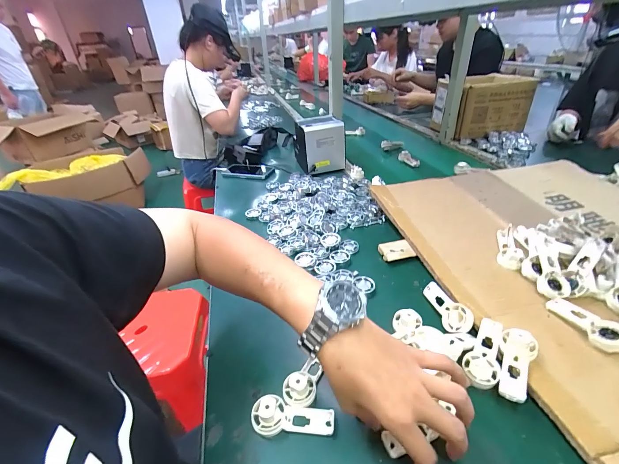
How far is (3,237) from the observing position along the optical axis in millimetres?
207

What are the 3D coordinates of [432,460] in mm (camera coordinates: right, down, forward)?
(106, 198, 263)

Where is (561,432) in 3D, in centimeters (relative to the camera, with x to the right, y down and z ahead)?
(25.9, 20.6, 31.1)

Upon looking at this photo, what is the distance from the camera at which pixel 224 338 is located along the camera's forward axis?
0.458 m

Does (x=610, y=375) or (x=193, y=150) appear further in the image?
(x=193, y=150)

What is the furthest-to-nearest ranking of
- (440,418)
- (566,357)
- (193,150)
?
(193,150)
(566,357)
(440,418)

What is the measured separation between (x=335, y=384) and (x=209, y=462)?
176 millimetres

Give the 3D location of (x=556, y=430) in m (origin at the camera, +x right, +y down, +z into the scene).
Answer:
(0.257, 0.207, 0.316)

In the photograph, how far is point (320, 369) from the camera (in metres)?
0.396

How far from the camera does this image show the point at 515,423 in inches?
13.01

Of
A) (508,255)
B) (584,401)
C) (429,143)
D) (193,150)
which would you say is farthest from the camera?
(193,150)

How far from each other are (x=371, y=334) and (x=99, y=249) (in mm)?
266

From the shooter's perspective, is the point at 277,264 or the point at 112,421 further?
the point at 277,264

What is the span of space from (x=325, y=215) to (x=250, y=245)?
360mm

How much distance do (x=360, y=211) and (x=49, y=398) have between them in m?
0.610

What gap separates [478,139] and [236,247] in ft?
3.709

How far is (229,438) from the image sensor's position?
34.1 centimetres

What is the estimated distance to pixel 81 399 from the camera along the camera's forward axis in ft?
0.679

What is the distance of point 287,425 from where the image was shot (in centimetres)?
34.4

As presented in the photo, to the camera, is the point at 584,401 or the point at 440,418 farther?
the point at 584,401

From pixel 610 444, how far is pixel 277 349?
0.371 metres

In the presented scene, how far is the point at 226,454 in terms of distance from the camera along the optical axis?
0.328 metres

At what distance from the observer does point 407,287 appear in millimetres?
508
